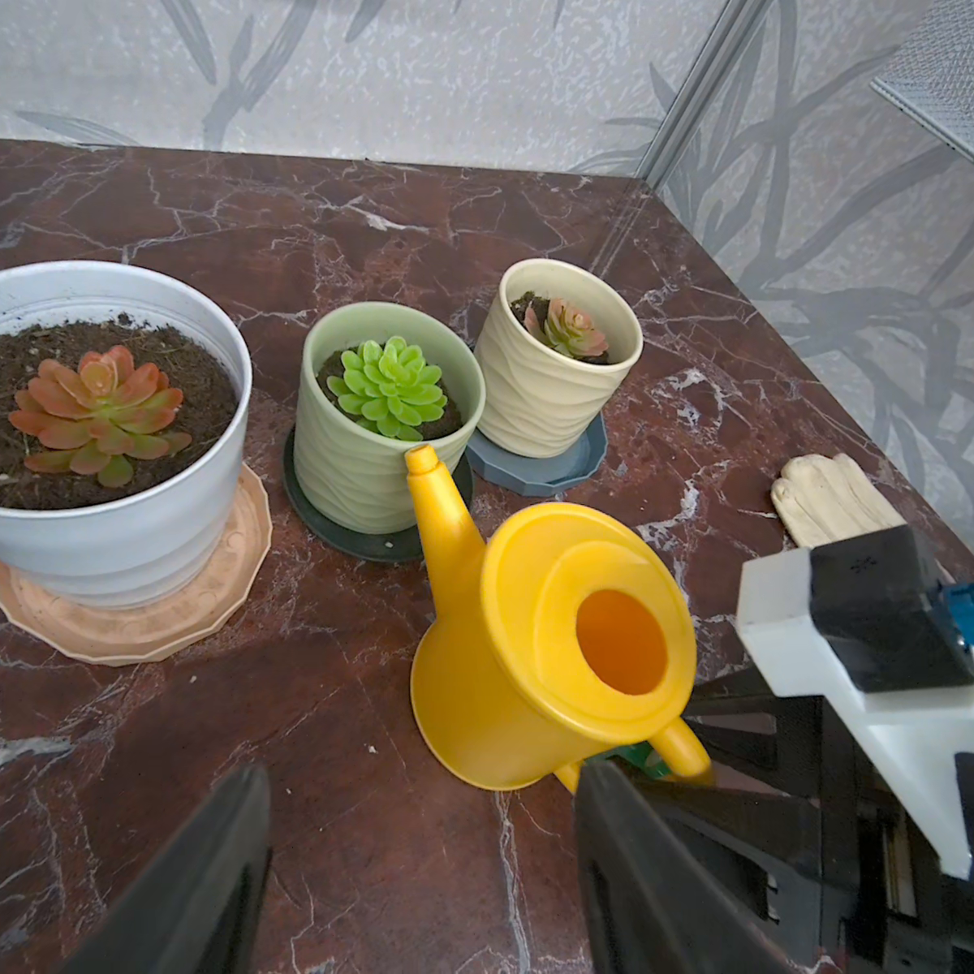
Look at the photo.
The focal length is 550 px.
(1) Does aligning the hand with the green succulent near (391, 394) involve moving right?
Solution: No.
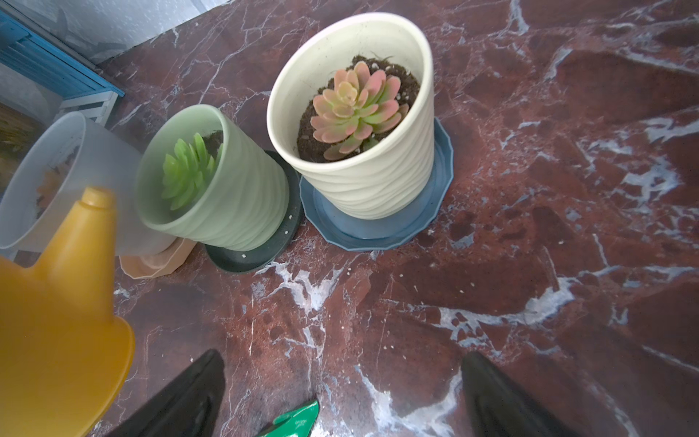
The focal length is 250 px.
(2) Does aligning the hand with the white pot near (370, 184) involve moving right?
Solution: Yes.
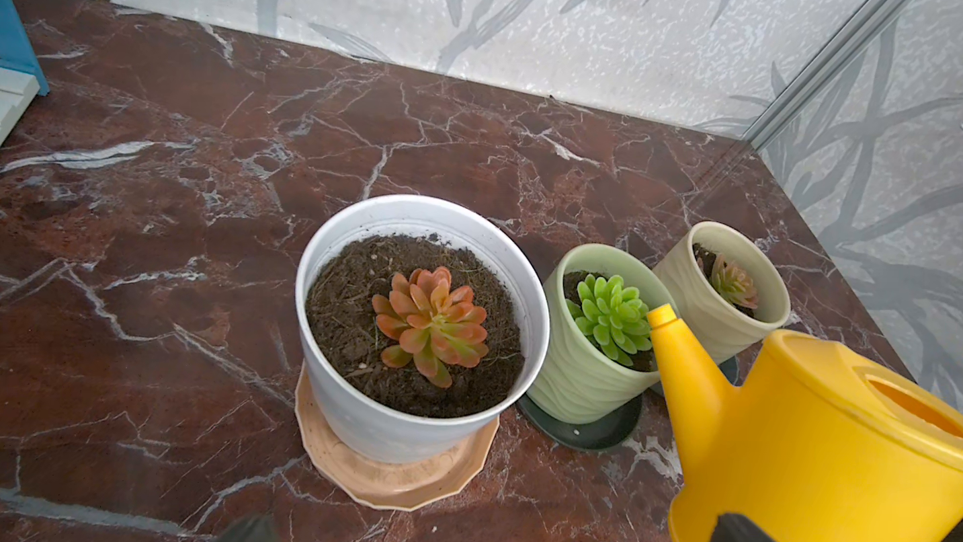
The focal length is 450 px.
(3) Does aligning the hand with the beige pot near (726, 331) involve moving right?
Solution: Yes.
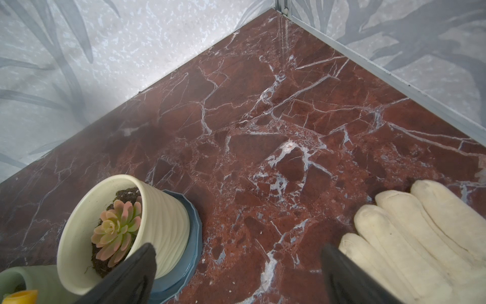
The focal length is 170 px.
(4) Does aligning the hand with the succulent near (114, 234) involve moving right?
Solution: No.
